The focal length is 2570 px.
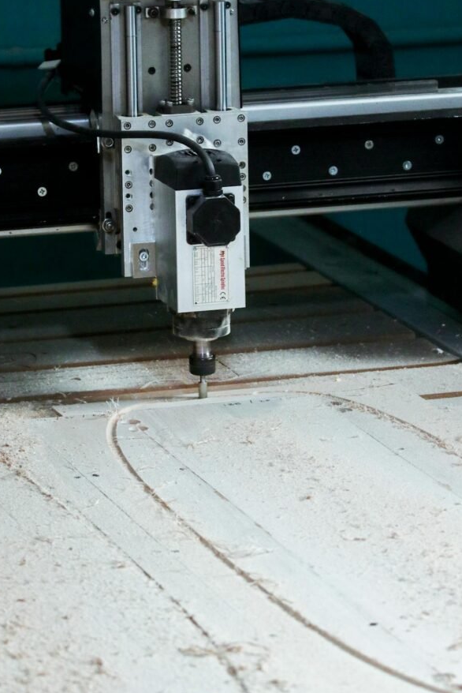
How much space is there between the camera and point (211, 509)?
3.43m

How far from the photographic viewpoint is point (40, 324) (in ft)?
16.0

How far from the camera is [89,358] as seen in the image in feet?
14.9

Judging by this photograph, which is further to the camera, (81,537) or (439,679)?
(81,537)

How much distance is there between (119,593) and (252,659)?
0.32 meters

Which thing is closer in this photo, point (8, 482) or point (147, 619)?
point (147, 619)

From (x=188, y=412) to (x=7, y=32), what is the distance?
202cm

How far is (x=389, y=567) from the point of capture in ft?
10.3

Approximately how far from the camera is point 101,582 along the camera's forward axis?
3.07 meters

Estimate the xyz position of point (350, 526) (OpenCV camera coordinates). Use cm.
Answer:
(15, 23, 333)

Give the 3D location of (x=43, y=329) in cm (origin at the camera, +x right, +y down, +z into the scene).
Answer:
(-35, -3, 483)

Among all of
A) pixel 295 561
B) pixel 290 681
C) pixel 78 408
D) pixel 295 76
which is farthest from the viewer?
pixel 295 76

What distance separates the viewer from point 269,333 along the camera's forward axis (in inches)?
187

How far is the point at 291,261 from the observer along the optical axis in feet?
20.5

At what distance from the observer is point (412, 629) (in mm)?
2862

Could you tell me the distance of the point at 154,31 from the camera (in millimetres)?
3885

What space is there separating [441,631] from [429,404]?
1.28 m

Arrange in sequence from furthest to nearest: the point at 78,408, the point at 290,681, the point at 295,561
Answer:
the point at 78,408 → the point at 295,561 → the point at 290,681

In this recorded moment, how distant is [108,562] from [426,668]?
58 cm

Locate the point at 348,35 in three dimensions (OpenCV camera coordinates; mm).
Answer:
(232, -611, 5054)

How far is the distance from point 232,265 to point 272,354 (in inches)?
28.7

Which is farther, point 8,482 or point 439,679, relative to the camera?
point 8,482

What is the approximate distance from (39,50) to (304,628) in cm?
320
